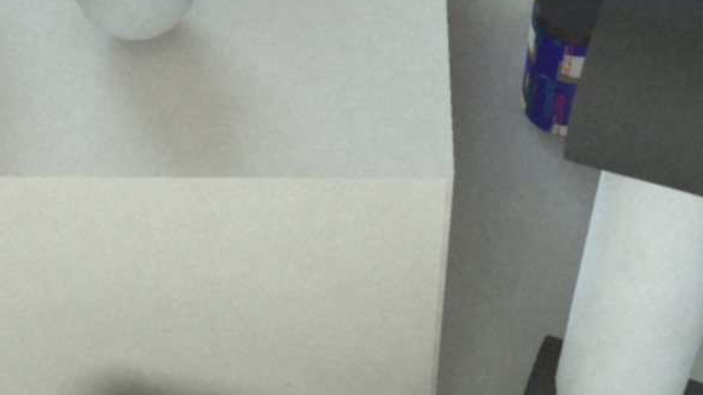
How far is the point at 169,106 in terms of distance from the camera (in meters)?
0.712

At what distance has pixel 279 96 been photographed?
2.351ft

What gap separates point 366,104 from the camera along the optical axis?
0.712 meters

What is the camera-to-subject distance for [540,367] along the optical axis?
72.4 centimetres

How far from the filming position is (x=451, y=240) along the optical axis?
3.430ft

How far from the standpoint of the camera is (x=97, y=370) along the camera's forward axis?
0.826 meters

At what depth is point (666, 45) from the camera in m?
0.523

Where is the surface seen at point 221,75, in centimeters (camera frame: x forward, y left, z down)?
(72.6, 6.8, -6.4)

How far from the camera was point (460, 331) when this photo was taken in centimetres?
99.5

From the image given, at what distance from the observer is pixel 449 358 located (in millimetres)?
981

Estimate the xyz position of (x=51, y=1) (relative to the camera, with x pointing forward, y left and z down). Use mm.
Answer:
(762, 166, -109)
